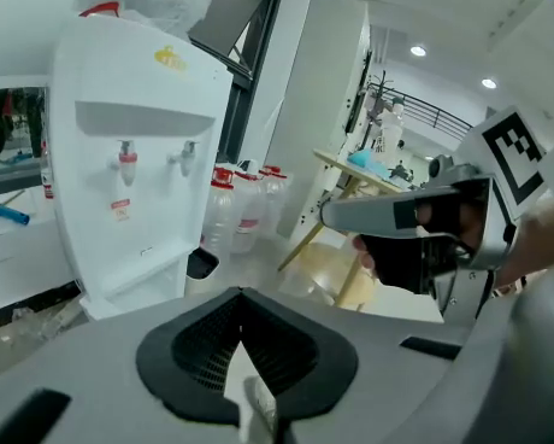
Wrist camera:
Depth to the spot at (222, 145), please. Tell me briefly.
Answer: In this image, the depth of the spot at (222, 145) is roughly 139.9cm.
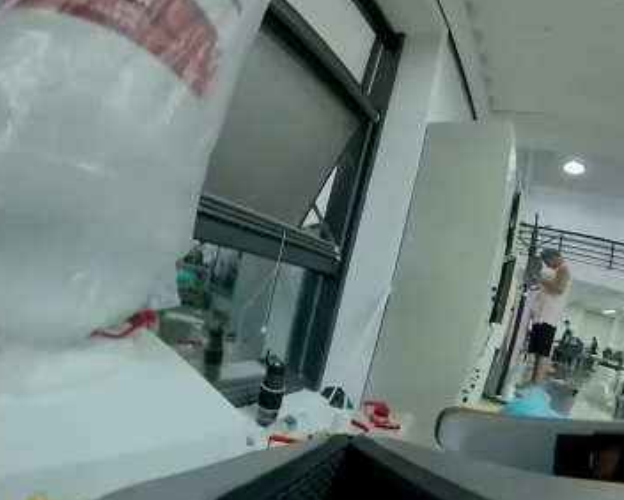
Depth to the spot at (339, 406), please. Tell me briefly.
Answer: In this image, the depth of the spot at (339, 406) is roughly 109.9cm.
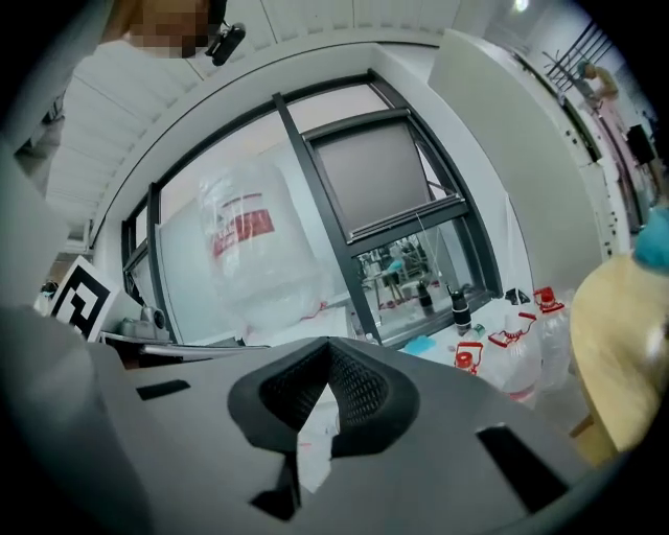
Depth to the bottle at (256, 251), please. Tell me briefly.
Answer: In this image, the depth of the bottle at (256, 251) is roughly 29.8cm.
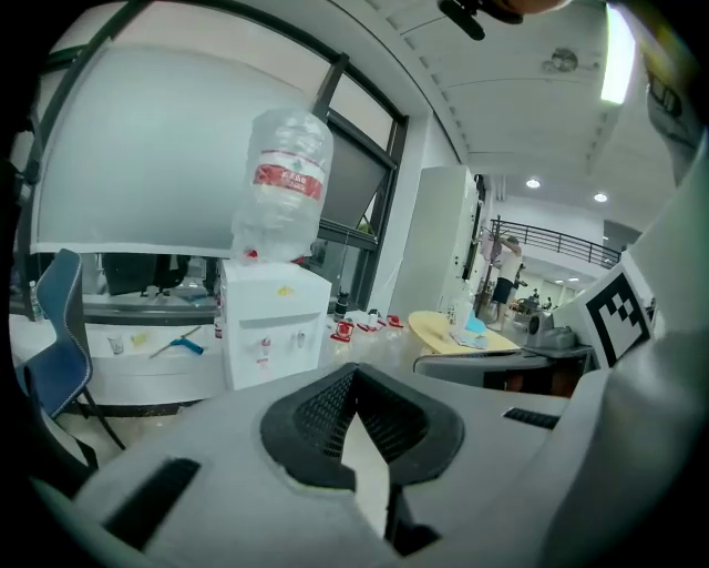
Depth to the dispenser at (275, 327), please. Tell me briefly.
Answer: In this image, the depth of the dispenser at (275, 327) is roughly 45.7cm.
